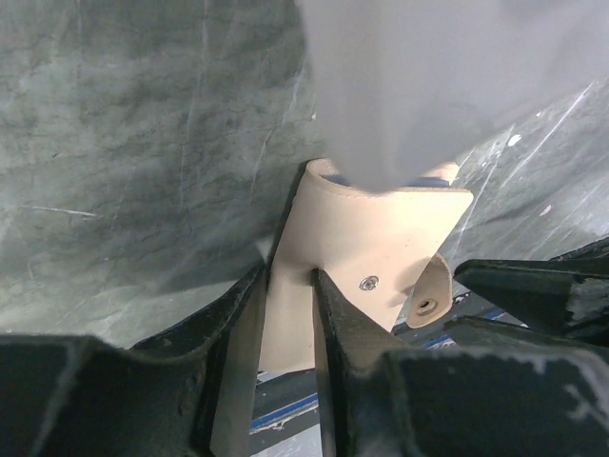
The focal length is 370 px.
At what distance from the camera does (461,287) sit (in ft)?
0.905

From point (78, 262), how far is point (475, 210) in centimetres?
19.2

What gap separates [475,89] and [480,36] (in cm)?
2.1

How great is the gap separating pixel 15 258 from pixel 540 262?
0.205m

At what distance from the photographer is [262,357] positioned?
0.569 ft

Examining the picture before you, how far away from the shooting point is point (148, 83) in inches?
3.46

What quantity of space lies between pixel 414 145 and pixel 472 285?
8.6 centimetres

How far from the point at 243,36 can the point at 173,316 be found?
0.105 meters

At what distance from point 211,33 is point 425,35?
6.8 centimetres

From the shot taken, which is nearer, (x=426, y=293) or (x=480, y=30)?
(x=480, y=30)

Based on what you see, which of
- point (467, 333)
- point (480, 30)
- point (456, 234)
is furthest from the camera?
point (456, 234)

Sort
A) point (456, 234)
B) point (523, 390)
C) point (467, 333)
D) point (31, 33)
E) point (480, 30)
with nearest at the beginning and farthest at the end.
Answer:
point (523, 390)
point (31, 33)
point (480, 30)
point (467, 333)
point (456, 234)

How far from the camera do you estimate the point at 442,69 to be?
128 millimetres

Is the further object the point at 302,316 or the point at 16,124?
the point at 302,316

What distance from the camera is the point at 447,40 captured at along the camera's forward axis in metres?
0.121

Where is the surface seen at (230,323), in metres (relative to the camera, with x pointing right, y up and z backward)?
(-0.017, -0.022, -0.088)

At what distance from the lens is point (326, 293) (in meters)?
0.113

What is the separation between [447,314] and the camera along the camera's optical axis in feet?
0.983

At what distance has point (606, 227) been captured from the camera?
36.1 cm

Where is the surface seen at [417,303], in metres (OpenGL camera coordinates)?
(0.055, -0.035, -0.181)

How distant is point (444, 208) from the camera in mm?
144

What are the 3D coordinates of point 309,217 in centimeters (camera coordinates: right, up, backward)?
(0.2, 0.5, -12.9)

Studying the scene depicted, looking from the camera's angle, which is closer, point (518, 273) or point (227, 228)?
point (227, 228)
